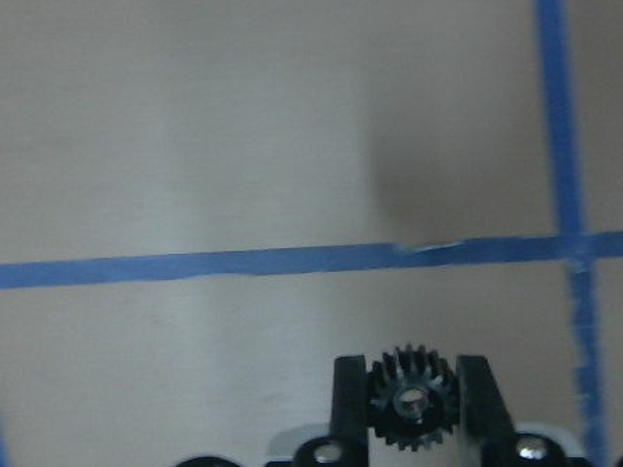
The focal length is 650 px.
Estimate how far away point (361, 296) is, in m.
0.242
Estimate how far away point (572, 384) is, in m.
0.240
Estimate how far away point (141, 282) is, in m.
0.249
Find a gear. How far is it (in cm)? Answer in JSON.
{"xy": [414, 391], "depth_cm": 14.7}
